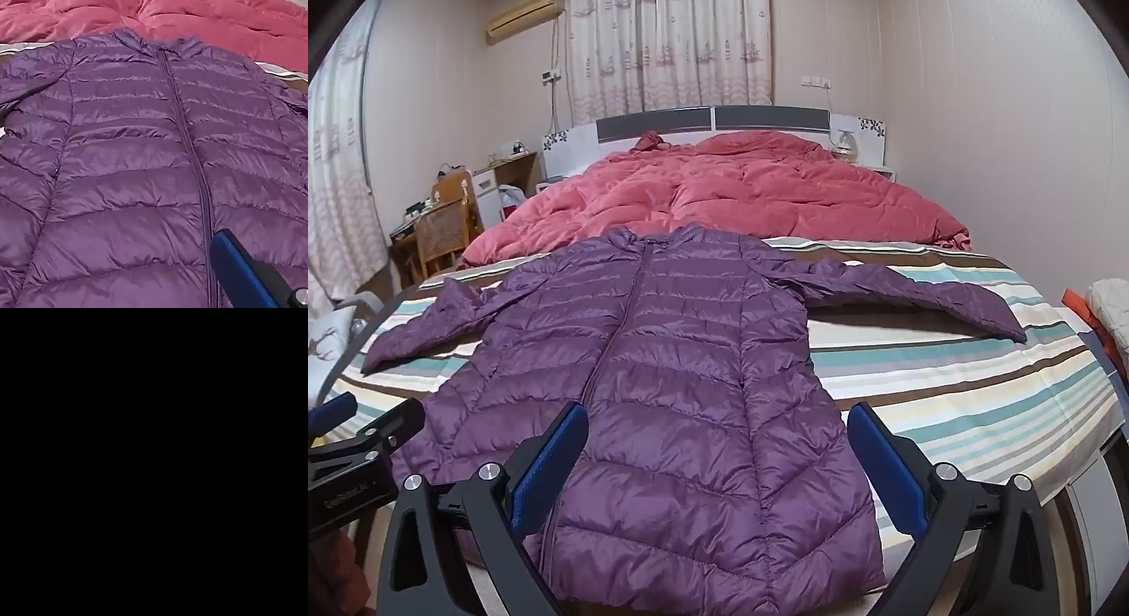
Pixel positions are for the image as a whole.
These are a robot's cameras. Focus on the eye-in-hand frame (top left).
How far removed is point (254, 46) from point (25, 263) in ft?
2.32

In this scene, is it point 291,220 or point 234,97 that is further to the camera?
point 234,97

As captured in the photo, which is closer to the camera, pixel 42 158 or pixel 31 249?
pixel 31 249

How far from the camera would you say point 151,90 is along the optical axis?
1.451 feet

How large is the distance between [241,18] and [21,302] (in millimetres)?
901

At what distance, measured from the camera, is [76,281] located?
20.8 centimetres

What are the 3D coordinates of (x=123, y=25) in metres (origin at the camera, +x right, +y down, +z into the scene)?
(-0.061, -0.304, 0.670)

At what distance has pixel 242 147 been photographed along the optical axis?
1.178 feet

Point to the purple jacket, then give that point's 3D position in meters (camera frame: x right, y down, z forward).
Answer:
(132, 189), at (-0.019, 0.033, 0.282)

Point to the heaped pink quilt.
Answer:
[158, 1]

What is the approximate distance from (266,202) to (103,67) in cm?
33.7

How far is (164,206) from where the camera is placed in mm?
273

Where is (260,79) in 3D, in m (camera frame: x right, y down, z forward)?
(0.202, -0.133, 0.523)

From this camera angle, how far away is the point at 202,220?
265 millimetres

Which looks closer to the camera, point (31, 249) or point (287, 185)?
point (31, 249)

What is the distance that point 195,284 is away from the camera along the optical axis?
215 millimetres

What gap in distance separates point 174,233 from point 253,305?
0.17m

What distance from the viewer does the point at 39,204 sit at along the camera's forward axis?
0.855ft

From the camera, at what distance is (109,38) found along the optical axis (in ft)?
1.79
